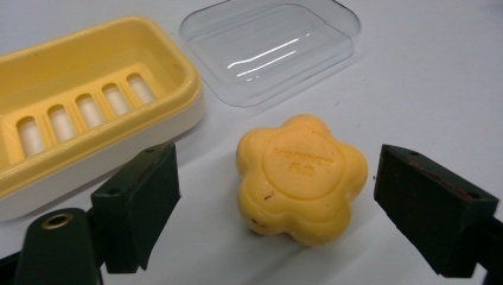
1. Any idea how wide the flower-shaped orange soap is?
That'd be about 0.058 metres.
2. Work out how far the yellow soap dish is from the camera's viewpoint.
Close to 0.166 metres.
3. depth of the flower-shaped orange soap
Close to 0.111 metres.
